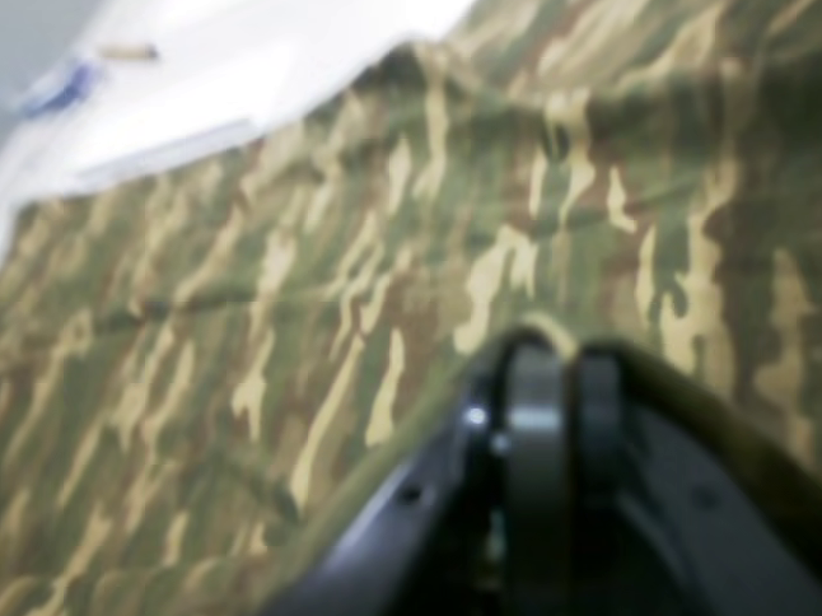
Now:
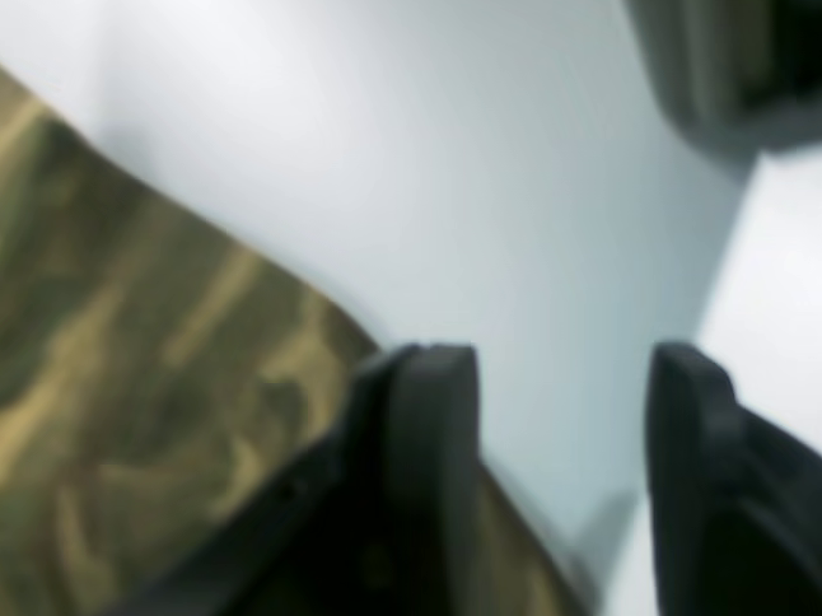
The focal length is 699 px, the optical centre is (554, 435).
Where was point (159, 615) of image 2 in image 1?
on the gripper
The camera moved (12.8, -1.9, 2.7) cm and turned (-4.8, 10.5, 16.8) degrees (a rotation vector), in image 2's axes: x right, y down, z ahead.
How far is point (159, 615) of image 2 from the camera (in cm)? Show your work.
Same point in image 1: it moves with the camera, so can't triangulate
Estimated depth ≈ 6.5 cm
